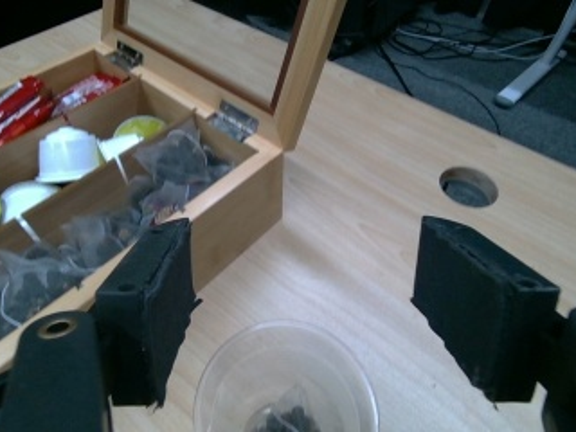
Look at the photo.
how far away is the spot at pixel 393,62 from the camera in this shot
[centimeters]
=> 168.4cm
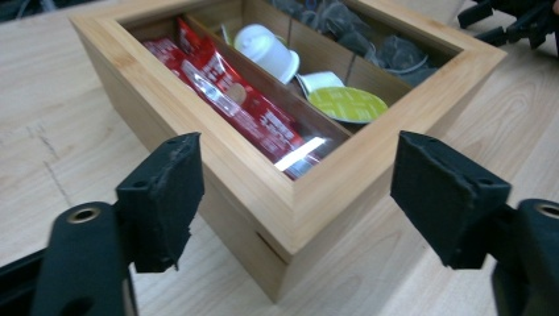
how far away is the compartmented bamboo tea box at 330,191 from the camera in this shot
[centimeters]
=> 13.4cm
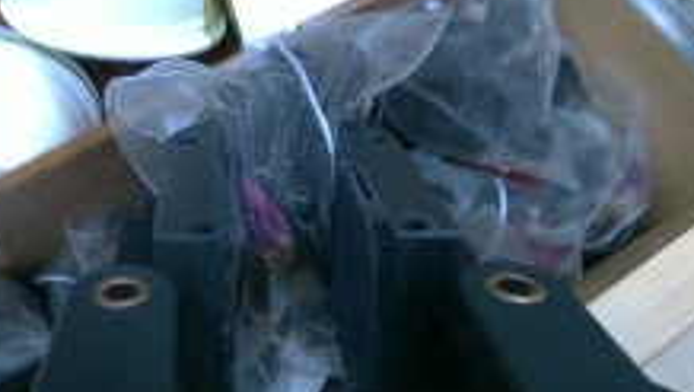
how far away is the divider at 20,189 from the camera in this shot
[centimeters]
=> 11.1cm
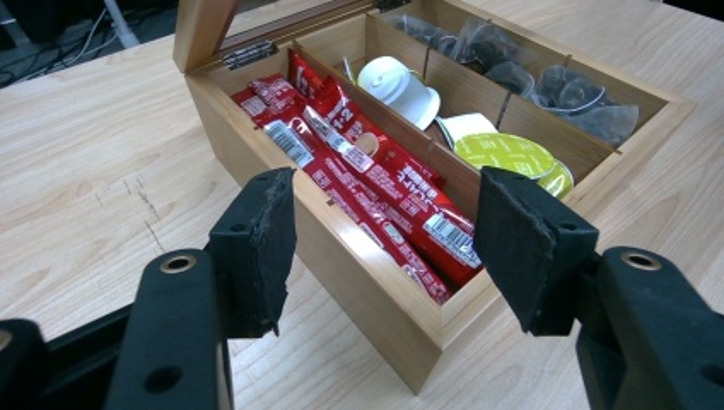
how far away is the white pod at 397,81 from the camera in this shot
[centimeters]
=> 23.4cm
